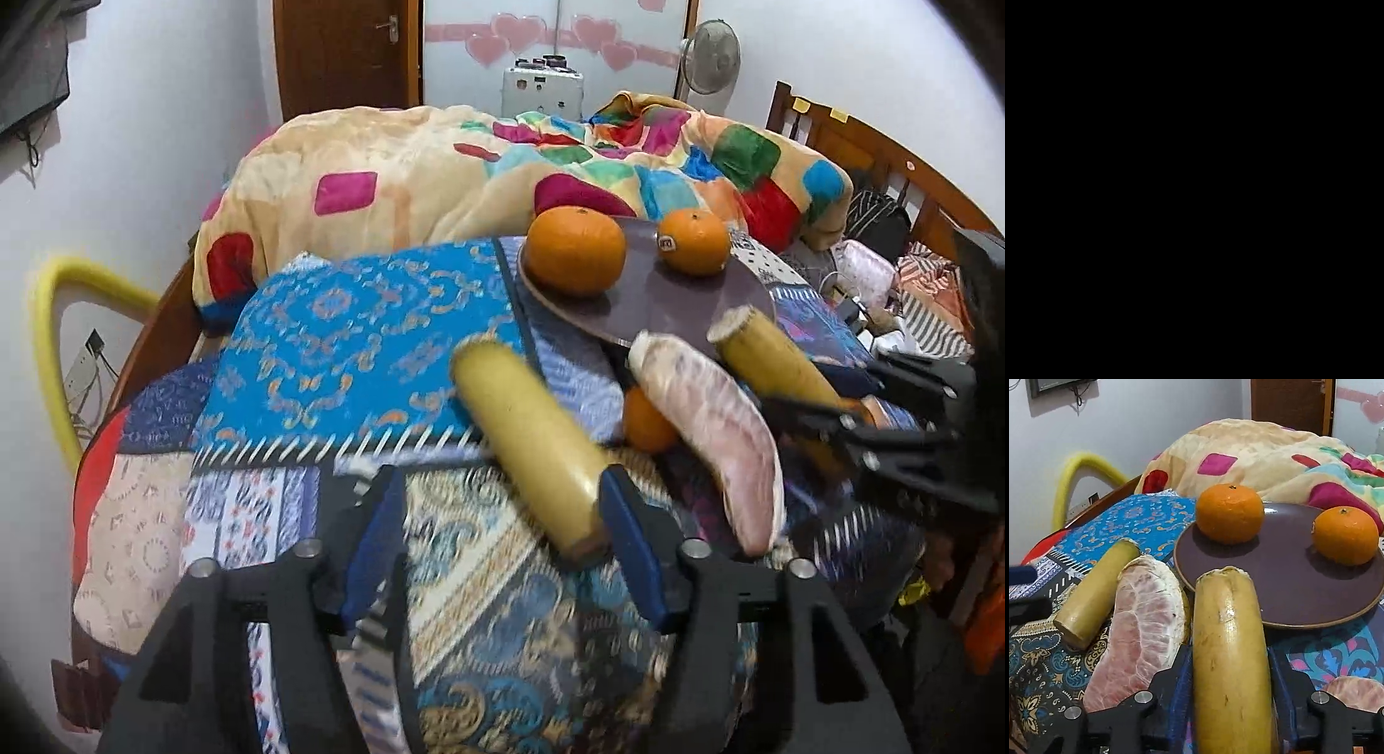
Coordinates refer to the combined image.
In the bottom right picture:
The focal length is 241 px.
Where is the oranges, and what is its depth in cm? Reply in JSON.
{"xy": [1230, 514], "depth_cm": 20.2}
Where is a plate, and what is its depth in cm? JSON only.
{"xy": [1286, 586], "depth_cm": 19.2}
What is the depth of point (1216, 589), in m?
0.120
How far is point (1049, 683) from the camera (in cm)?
13.2
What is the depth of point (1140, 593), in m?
0.139
